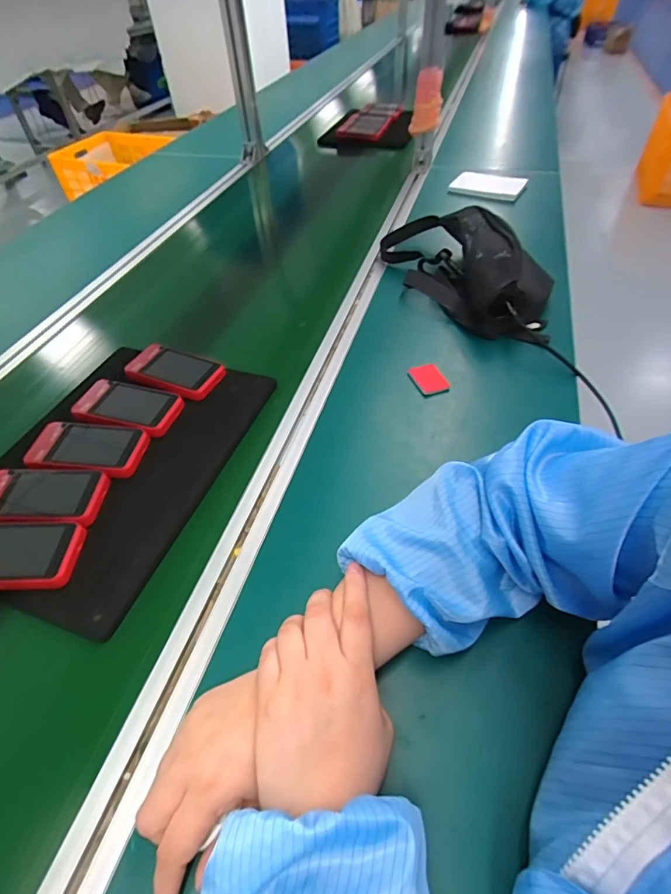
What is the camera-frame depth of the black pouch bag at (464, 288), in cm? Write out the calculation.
Edges: (391, 232), (544, 346)
Actual size across the view ≈ 29.7 cm
Size in the image = √((544 - 391)² + (346 - 232)²) = 191 px
Focal length ≈ 450 px
Depth = focal length · actual size / size in the image = 450 · 29.7 / 191 = 70.0 cm
